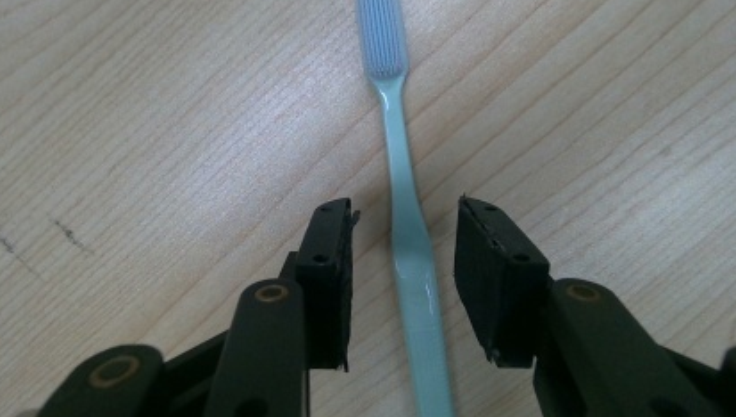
what depth is the pale green toothbrush at <407, 173> at 118 millimetres
please estimate depth for the point at <184, 152> 122 millimetres
Measure how far the point at <275, 204> and the pale green toothbrush at <407, 173> are from each other. 43 millimetres
How far apart, point to point, are the point at <75, 171> and the point at <446, 109>? 121 millimetres
